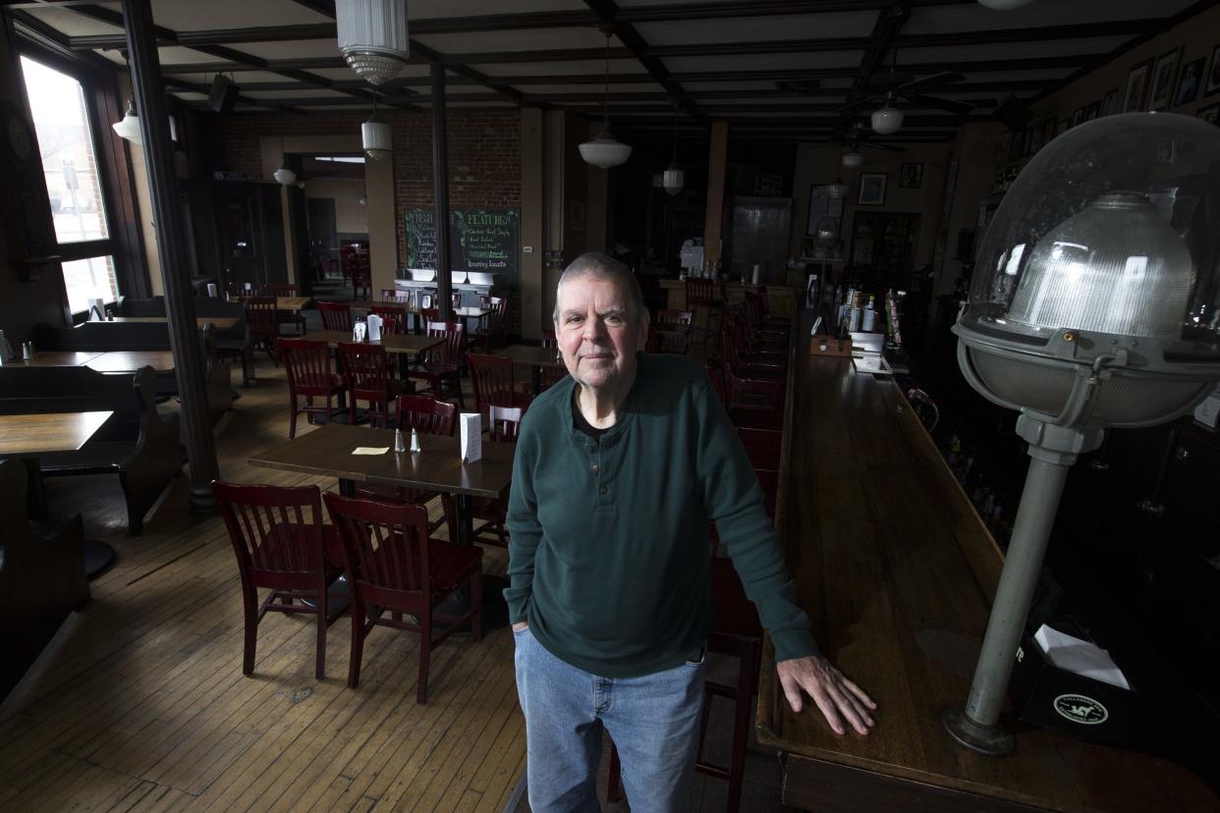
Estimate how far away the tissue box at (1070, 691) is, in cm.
105.9
